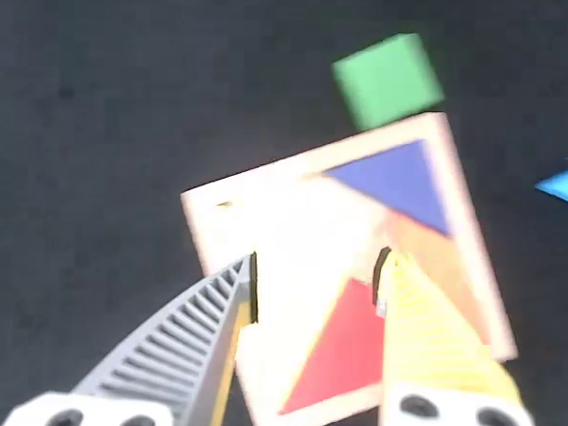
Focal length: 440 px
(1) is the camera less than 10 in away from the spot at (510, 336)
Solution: Yes.
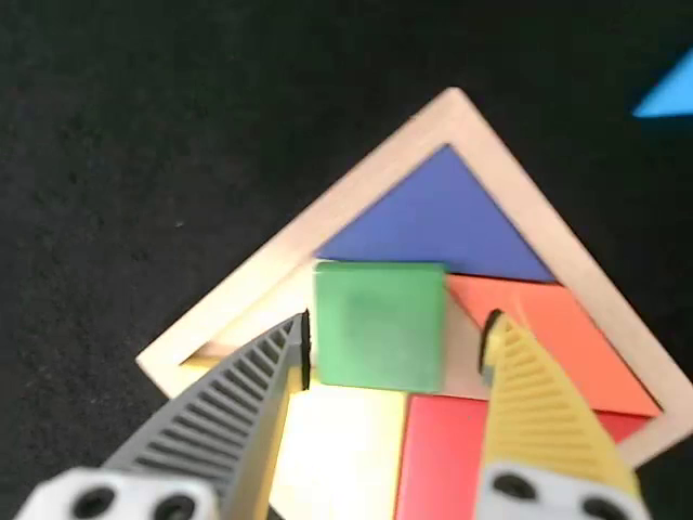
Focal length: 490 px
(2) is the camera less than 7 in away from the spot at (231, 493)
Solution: Yes.
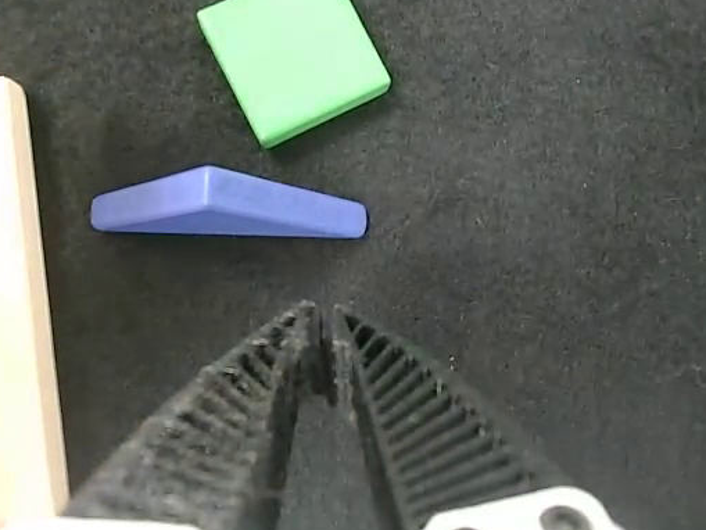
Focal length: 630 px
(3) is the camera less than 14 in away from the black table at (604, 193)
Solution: Yes.
